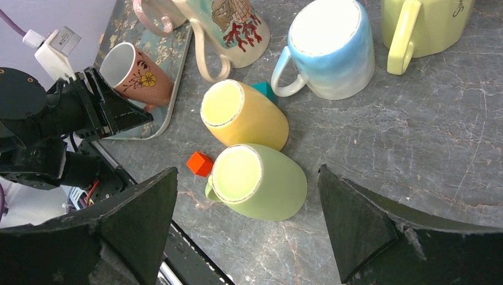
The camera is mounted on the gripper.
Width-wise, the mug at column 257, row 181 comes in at 7.1 cm.
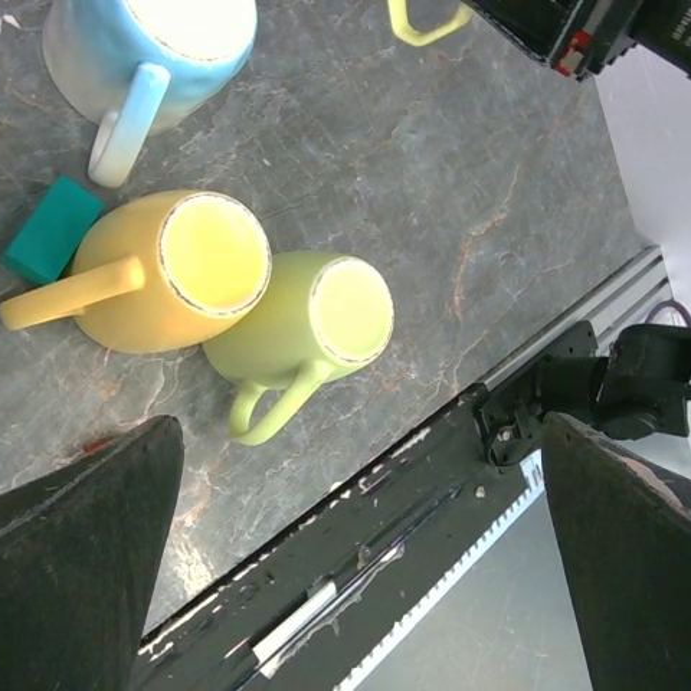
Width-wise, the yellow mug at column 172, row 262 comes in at 7.0 cm.
